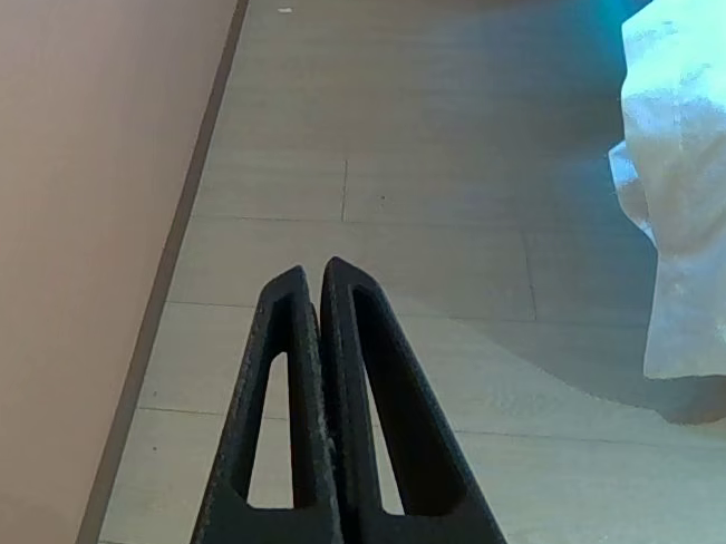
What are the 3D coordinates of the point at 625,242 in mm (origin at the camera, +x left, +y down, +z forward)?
(-427, -45, 1277)

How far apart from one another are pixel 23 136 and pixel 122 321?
357mm

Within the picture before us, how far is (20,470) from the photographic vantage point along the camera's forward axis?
0.66 m

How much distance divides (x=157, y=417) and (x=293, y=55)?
0.98 metres

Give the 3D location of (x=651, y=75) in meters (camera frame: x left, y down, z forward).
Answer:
(-0.261, -0.179, 0.723)

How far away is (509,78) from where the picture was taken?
1616 mm

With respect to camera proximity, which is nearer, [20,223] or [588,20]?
[20,223]

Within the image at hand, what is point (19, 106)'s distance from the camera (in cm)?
63.7

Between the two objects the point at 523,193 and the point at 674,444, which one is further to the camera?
the point at 523,193

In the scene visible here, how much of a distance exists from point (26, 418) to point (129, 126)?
17.83 inches

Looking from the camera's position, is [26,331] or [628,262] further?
[628,262]

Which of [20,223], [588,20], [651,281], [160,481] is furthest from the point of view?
[588,20]

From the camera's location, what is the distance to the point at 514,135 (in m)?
1.47

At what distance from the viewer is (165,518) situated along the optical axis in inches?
35.14

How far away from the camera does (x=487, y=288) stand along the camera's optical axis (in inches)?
46.80

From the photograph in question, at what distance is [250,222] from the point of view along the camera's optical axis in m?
1.27

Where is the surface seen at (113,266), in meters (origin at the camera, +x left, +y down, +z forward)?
(0.322, -0.007, 0.905)

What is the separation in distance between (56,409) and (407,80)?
43.72 inches

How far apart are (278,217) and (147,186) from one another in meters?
0.29

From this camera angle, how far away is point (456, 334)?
1116 millimetres

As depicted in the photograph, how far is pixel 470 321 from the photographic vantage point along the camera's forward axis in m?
1.13

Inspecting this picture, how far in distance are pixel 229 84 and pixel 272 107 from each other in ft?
0.45

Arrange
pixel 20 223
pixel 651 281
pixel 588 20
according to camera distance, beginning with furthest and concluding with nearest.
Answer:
pixel 588 20 → pixel 651 281 → pixel 20 223
